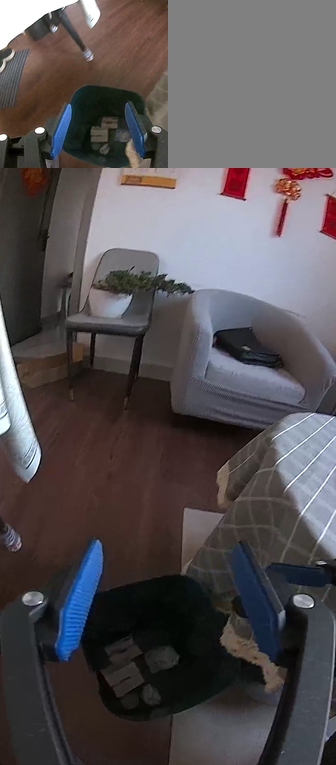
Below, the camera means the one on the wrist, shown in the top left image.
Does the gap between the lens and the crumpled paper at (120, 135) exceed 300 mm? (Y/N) Y
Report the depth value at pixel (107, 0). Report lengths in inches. around 48.2 in
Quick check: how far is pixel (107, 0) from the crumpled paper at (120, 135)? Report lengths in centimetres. around 134.2 cm
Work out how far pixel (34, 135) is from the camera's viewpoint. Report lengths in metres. around 0.077 m
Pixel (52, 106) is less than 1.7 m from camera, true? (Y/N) Y
